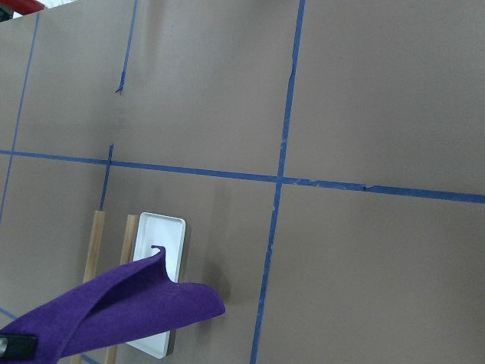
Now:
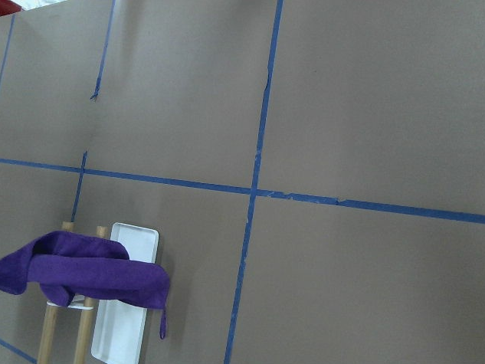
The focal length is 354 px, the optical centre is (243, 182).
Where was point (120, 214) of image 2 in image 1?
[148, 204]
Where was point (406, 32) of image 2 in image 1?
[433, 17]
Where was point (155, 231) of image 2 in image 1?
[182, 220]
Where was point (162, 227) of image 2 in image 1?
[189, 216]
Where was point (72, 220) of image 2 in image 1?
[100, 209]
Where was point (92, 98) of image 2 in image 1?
[117, 92]
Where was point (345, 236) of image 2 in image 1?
[373, 222]
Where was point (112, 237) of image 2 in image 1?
[140, 226]
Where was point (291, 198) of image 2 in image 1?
[317, 185]
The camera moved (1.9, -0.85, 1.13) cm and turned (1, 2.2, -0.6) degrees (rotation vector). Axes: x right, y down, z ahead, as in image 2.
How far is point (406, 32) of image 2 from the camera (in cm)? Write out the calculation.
In image 1: (433, 17)
Lens distortion: small
With the camera's turn undone = (433, 17) rotated by (-1, -2.2, 0.6) degrees = (416, 29)
Parallax in x = 416 - 406 = 10 px
Pixels from centre = 416 - 243 = 173 px
Depth = (focal length × move right - pixels from centre × move ahead) / parallax = (354 × 1.9 - 173 × 1.13) / 10 = (672.6 - 195.49) / 10 = 477.11 / 10 = 47.7 cm
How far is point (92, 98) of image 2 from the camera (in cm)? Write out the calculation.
In image 1: (117, 92)
Lens distortion: small
With the camera's turn undone = (117, 92) rotated by (-1, -2.2, 0.6) degrees = (103, 96)
Parallax in x = 103 - 92 = 11 px
Pixels from centre = 103 - 243 = -140 px
Depth = (focal length × move right - pixels from centre × move ahead) / parallax = (354 × 1.9 - (-140) × 1.13) / 11 = (672.6 - (-158.2)) / 11 = 830.8 / 11 = 75.5 cm
